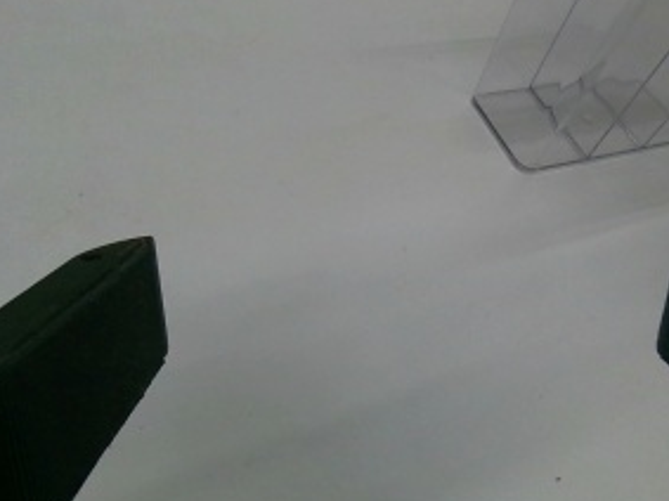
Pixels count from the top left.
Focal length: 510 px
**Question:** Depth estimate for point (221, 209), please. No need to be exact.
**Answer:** Approximately 0.22 m.

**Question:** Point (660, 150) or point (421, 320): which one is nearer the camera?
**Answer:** Point (421, 320).

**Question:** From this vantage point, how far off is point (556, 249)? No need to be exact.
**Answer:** Approximately 0.23 m.

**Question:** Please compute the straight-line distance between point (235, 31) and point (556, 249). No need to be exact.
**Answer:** Approximately 0.20 m.

